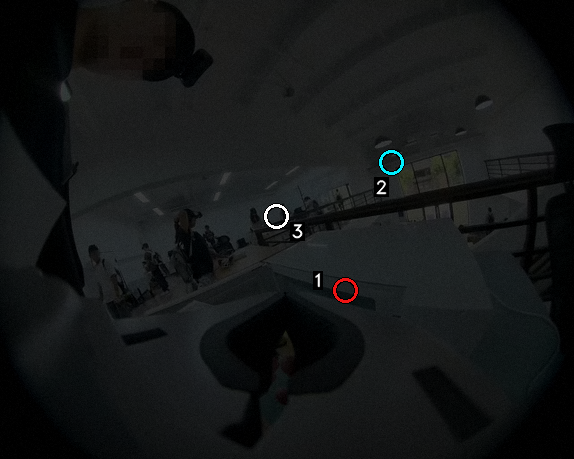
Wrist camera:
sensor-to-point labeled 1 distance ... 19.8 centimetres
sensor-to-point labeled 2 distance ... 408.4 centimetres
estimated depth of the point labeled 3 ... 514.1 centimetres
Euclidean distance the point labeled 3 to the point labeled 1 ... 498.9 centimetres
